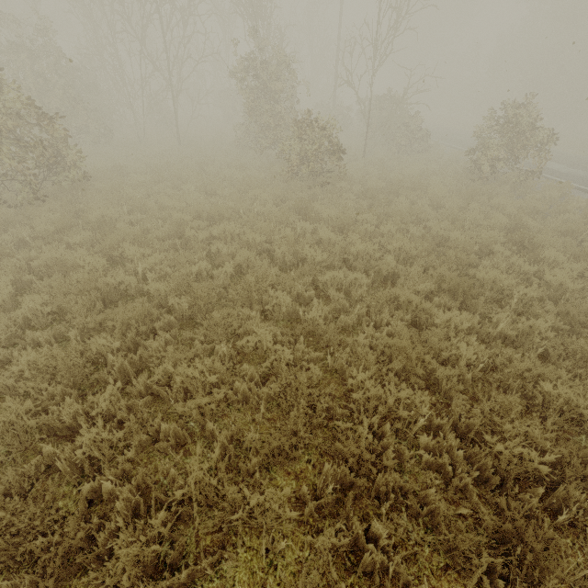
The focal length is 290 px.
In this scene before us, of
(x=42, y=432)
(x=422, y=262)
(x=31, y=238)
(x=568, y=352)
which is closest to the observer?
(x=42, y=432)

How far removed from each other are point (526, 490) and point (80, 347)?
5876mm

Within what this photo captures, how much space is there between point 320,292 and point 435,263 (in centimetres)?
264

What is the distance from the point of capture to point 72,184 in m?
10.3

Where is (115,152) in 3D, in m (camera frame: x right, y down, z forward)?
(-9.72, -7.72, 15.98)

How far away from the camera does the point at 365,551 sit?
8.85 feet

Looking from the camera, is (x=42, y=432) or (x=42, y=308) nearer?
(x=42, y=432)

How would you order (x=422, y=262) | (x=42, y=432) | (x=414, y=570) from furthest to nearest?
(x=422, y=262) → (x=42, y=432) → (x=414, y=570)

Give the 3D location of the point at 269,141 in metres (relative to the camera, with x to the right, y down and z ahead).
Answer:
(-1.12, -7.00, 13.53)

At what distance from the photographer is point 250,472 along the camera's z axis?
3.23 m

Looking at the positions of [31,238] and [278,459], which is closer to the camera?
[278,459]

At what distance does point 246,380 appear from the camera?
4066mm

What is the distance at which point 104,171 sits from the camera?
11352 mm

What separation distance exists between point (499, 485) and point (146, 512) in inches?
148

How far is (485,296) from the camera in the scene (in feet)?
19.2

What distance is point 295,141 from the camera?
11070 millimetres

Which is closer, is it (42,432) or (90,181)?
(42,432)

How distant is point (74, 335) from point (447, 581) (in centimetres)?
561

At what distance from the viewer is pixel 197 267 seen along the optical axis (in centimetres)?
618

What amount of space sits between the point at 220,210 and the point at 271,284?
12.9ft

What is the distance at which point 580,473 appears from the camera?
9.91ft

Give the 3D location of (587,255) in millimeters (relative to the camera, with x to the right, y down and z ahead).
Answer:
(6595, -857, 6605)
